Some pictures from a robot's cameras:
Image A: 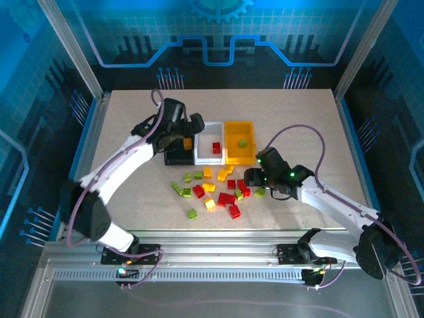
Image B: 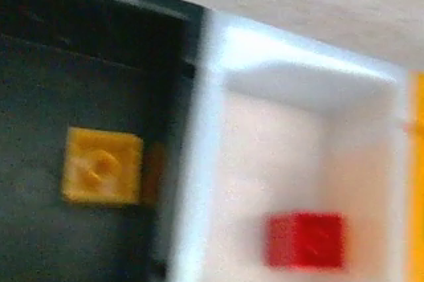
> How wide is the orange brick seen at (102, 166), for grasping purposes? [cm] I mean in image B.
3.5
